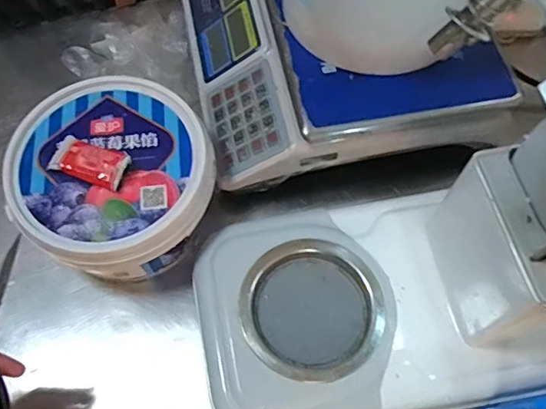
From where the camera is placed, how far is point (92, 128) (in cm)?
52.9

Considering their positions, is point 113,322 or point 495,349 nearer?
point 495,349

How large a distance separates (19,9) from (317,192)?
0.51 m

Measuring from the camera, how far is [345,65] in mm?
550

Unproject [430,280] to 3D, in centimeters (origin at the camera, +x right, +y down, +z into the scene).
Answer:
(15.3, 7.4, 52.3)

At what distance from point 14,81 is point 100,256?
418 mm

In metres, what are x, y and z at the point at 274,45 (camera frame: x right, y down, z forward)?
(0.001, -0.179, 0.592)

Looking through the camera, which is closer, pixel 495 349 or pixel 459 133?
pixel 495 349

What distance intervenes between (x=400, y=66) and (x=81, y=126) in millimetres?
333

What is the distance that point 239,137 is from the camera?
1.908 feet

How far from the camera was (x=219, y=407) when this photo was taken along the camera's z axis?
1.630 feet

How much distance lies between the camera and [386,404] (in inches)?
19.22

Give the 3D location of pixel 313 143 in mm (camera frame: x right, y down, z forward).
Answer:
(41, -63, 541)

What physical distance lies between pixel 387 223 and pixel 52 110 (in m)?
0.37

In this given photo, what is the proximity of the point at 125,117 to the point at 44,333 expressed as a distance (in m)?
0.25

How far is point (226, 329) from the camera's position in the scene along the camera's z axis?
516 millimetres

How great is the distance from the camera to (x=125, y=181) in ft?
1.63

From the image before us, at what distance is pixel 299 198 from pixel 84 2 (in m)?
0.44

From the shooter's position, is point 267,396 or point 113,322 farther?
point 113,322

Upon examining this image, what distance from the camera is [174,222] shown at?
0.49 m

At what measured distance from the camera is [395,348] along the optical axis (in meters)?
0.50
